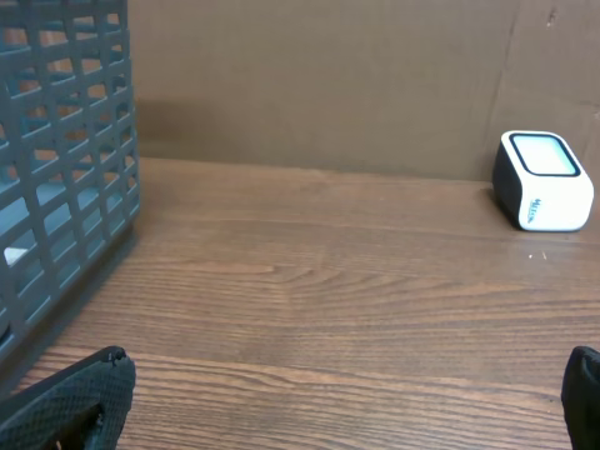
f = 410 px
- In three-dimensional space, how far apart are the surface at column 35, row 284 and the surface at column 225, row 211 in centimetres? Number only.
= 25.1
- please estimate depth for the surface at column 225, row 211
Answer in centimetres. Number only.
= 51.3
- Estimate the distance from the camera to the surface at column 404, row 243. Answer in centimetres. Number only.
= 44.8
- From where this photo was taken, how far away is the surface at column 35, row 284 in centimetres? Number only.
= 28.2
